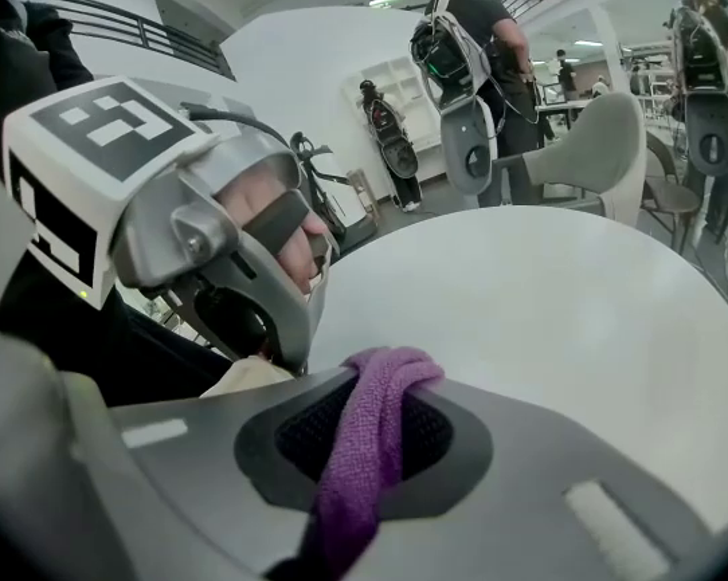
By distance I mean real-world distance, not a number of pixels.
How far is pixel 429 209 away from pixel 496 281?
7.502ft

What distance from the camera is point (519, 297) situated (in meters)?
0.14

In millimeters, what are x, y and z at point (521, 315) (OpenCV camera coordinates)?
(121, 22, 133)

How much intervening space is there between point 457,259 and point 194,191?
0.23m

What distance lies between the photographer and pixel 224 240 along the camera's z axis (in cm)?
6.7

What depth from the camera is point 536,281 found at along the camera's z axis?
0.14 meters

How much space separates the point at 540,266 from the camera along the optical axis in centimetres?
14.9

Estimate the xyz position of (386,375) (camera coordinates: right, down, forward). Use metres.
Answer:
(0.010, 0.040, 0.093)

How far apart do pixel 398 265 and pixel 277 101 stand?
3.50m

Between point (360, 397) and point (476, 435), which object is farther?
point (360, 397)

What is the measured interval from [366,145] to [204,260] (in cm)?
314.5

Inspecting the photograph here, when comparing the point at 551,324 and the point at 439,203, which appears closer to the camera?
the point at 551,324

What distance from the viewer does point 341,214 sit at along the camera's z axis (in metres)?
1.91

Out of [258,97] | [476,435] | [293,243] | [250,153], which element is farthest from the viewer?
[258,97]

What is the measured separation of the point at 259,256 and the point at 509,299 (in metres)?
0.18

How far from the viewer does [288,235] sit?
0.10m

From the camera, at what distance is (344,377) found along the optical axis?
0.301 feet

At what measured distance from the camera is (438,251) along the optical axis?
0.24 meters

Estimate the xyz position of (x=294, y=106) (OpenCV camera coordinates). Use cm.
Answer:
(-102.0, -259.9, 215.8)

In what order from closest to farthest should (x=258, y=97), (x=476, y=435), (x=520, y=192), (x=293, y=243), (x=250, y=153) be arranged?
(x=476, y=435) < (x=250, y=153) < (x=293, y=243) < (x=520, y=192) < (x=258, y=97)

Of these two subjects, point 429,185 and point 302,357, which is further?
point 429,185

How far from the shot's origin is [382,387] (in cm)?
8.9

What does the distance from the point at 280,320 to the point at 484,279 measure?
0.17m
